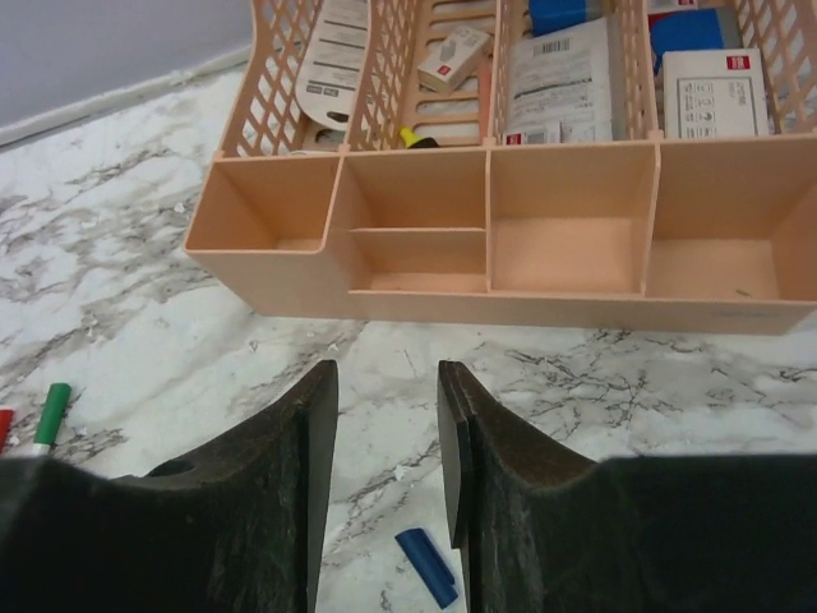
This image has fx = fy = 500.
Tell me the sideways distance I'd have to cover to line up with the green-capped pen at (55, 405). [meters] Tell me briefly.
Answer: For the green-capped pen at (55, 405): 0.237 m left.
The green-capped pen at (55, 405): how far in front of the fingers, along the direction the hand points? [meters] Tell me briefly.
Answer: 0.090 m more.
